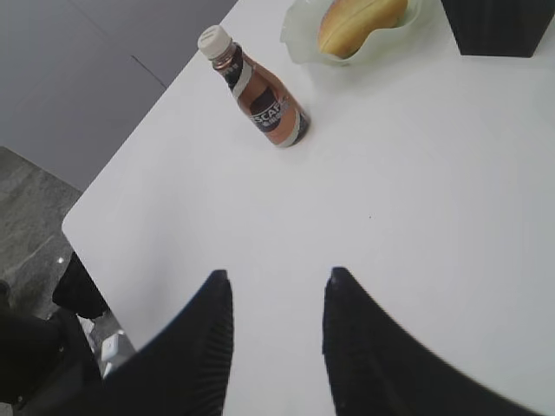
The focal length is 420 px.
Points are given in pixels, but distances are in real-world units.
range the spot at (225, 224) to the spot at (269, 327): 15.5 cm
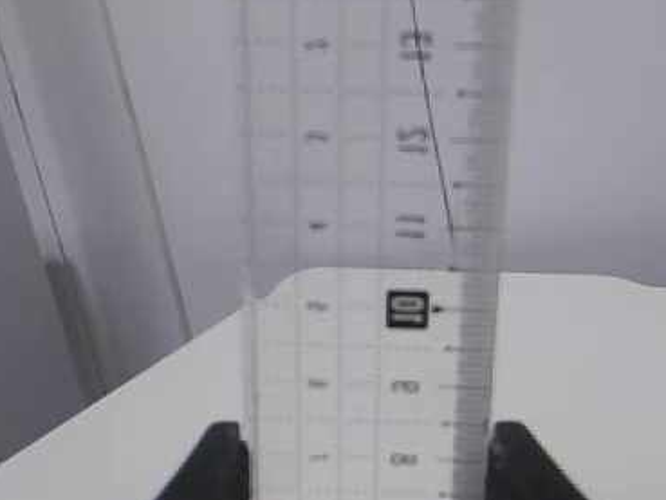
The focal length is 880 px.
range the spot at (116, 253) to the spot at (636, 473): 105.0 cm
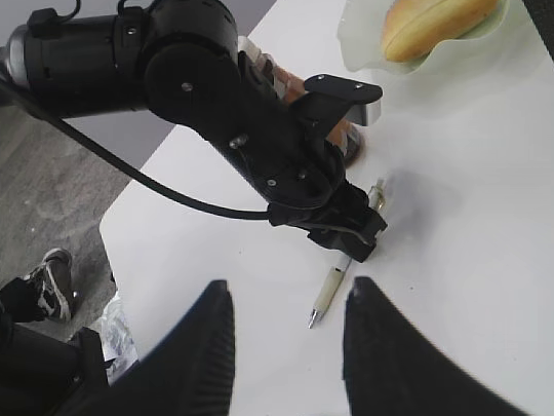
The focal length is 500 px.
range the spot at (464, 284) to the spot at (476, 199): 7.0 cm
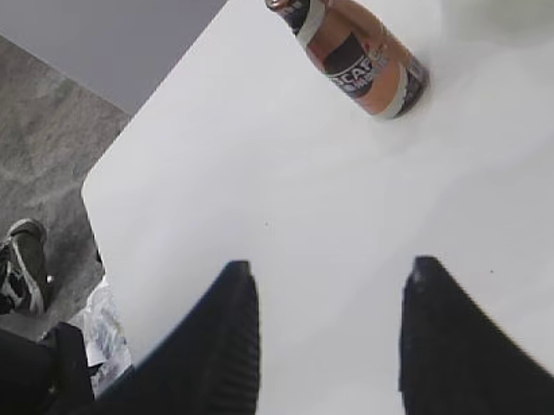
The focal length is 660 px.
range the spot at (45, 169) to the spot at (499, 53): 297.6 cm
